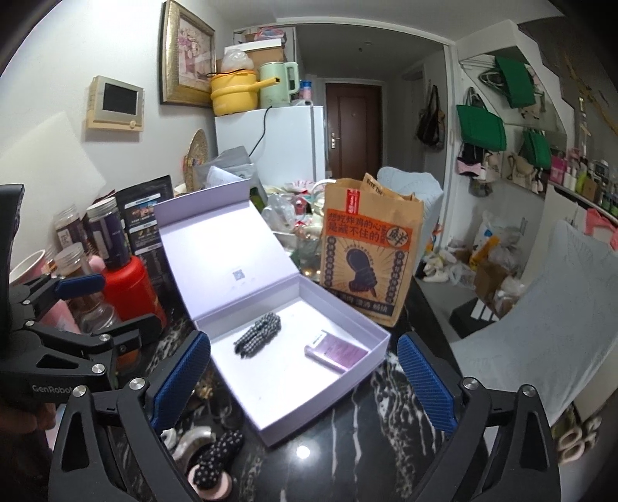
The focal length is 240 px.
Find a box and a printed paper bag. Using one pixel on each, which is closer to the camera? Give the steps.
Box: at (232, 270), depth ≈ 42.6 cm
Printed paper bag: at (372, 232), depth ≈ 34.8 cm
Depths: 34.8 < 42.6
Closer to the camera: printed paper bag
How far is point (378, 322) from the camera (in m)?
0.410
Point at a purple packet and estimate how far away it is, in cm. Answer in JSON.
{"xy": [331, 351], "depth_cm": 34.8}
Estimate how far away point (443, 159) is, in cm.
168.7
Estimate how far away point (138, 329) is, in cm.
11.7
